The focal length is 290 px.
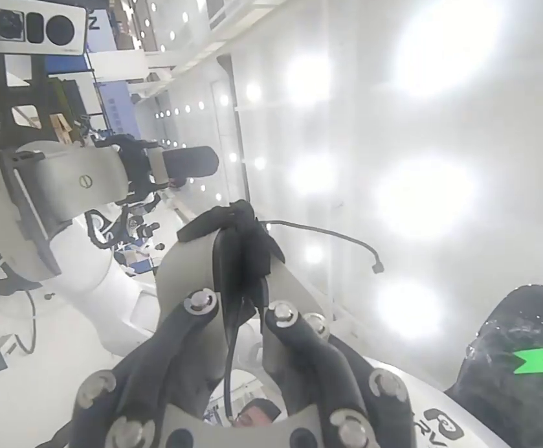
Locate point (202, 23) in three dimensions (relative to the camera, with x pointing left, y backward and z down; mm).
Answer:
(1469, -6075, -4088)

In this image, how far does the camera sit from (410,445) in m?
0.064

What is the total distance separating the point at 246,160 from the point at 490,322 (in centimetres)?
623.8

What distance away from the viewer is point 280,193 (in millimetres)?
6012

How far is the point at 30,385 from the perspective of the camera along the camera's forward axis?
5.981ft

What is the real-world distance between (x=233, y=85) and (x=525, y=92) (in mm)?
4849

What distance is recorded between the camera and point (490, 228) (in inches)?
155.32

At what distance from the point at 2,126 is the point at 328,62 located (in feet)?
18.297

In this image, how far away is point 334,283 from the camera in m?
5.414

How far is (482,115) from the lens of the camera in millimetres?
3874

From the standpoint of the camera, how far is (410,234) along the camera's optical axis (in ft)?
14.892

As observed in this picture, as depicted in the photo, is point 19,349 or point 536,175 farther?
point 536,175

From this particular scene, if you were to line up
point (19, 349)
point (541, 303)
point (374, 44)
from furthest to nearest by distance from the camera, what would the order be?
point (374, 44) > point (19, 349) > point (541, 303)

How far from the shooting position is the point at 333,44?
4951 millimetres

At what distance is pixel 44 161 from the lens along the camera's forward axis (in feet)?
0.514

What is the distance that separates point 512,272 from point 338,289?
2432 millimetres

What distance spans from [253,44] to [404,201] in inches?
166.59

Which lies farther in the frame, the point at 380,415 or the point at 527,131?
the point at 527,131

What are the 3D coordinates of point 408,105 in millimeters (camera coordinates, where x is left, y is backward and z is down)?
(-1906, -4378, -1663)

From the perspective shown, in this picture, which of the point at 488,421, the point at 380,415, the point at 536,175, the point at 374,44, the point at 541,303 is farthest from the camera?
the point at 374,44

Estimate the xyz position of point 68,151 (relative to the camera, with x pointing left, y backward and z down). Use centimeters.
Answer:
(12.6, -17.1, -4.4)

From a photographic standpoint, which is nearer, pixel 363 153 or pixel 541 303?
pixel 541 303

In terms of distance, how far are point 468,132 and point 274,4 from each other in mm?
4111
